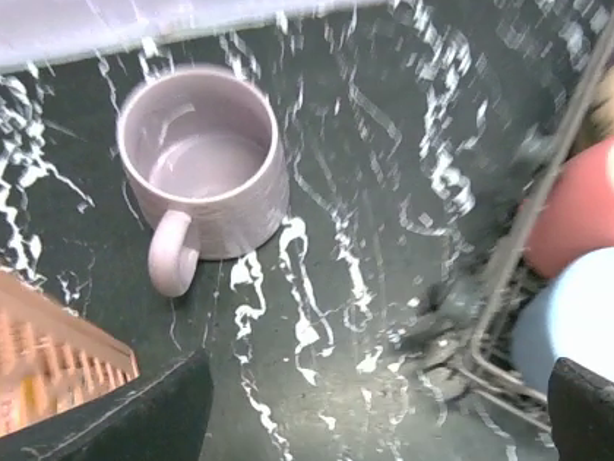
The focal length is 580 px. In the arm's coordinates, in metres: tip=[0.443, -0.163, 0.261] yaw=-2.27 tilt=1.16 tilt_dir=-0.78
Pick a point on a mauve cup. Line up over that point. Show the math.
Mauve cup: pixel (201, 152)
Where the gripper would land: (319, 425)
Error right in the picture ≈ -0.093 m
Error up in the picture ≈ 0.191 m
Picture right, in the arm's axes = (cos(yaw), sin(yaw)) = (cos(-2.27), sin(-2.27)) = (-0.644, -0.765)
Picture up, in the arm's axes = (-sin(yaw), cos(yaw)) = (0.765, -0.644)
Move = error right × picture right + error up × picture up = -0.093 × (-0.644, -0.765) + 0.191 × (0.765, -0.644) = (0.206, -0.052) m
Target = tip + move = (0.443, -0.163) + (0.206, -0.052) = (0.649, -0.215) m
Length of the move = √(0.206² + (-0.052)²) = 0.212 m
Lined up before the move (within 0.02 m)? 0.212 ≥ 0.02, so no
